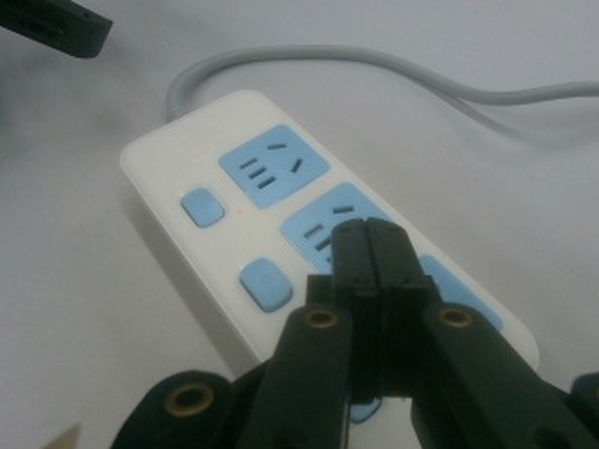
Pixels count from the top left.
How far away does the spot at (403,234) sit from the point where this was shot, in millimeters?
Around 105 millimeters.

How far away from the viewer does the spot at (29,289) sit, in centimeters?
Maybe 17.2 centimeters.

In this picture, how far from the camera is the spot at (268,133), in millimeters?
174 millimeters.

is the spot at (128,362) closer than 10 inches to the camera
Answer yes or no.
Yes

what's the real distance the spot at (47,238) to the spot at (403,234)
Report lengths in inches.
Around 6.2 inches, point to point.

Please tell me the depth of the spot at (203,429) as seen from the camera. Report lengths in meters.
Roughly 0.053 meters from the viewpoint.

